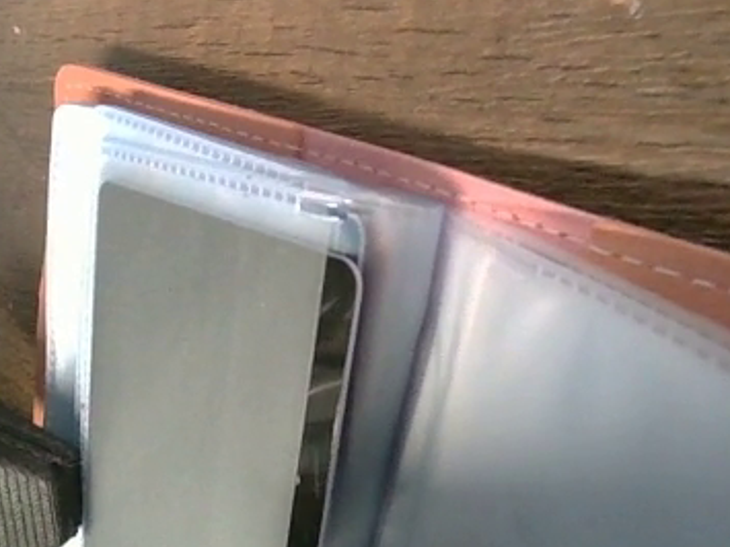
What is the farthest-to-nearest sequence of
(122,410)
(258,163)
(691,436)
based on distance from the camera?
(122,410), (258,163), (691,436)

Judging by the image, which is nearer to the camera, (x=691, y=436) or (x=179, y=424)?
(x=691, y=436)

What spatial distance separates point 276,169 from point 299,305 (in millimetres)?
17

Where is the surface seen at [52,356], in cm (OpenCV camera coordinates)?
(-5.5, 1.5, 13.5)

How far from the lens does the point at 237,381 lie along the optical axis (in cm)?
10.2

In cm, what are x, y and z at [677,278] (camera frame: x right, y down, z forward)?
(2.9, 0.1, 7.8)

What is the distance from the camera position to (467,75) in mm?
95

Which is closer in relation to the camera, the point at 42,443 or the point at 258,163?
the point at 258,163

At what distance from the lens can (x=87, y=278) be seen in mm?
125

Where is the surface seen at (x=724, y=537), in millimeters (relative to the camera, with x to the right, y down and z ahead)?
(32, 24, 75)

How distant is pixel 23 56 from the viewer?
0.161 metres

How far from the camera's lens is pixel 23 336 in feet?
0.549

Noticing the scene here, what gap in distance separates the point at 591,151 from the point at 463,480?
0.123 feet

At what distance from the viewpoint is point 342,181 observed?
91mm

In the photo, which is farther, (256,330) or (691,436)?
(256,330)

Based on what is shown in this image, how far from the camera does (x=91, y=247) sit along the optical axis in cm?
12.4

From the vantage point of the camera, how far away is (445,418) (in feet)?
0.298

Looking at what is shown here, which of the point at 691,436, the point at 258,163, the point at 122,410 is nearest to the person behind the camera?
the point at 691,436

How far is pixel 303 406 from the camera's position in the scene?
0.094 metres

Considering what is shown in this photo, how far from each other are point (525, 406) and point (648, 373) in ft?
0.042

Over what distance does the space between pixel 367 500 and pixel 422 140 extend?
44 mm

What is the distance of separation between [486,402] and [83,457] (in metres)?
0.077

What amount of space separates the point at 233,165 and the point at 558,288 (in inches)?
1.68
